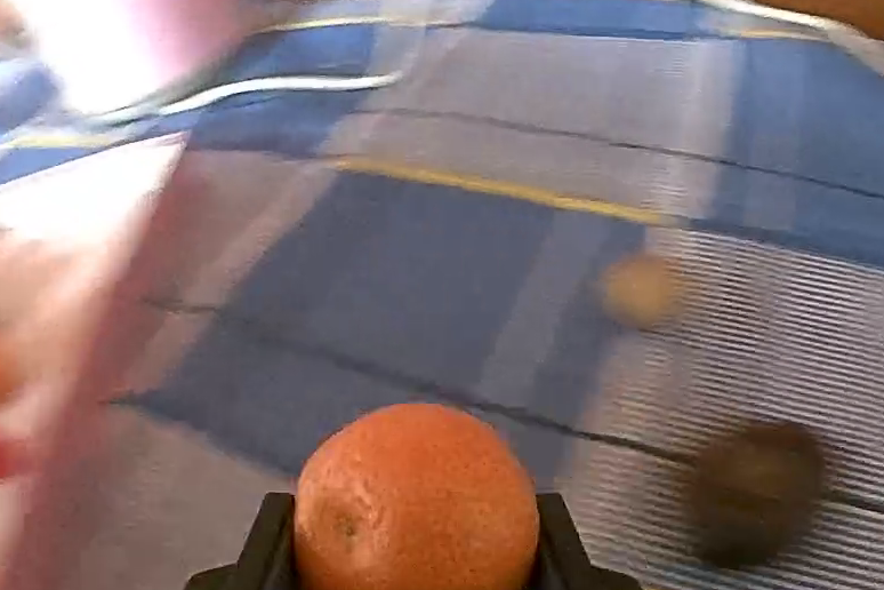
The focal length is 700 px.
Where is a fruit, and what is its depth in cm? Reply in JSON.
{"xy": [416, 524], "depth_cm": 9.3}
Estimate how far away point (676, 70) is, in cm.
34.1
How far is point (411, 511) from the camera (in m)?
0.094
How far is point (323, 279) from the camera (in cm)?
28.5
